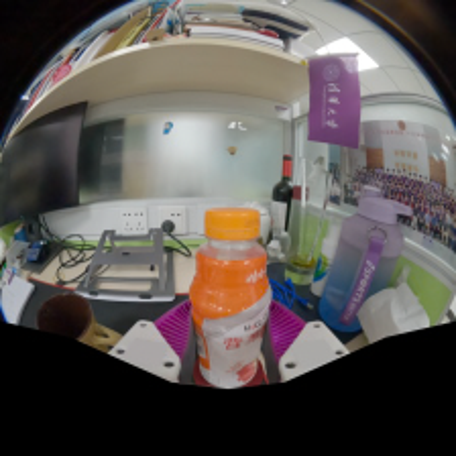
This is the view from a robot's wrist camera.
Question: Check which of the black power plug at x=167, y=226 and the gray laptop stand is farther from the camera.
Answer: The black power plug.

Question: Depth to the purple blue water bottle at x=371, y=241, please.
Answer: 15.3 cm.

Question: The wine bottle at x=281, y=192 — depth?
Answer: 47.1 cm.

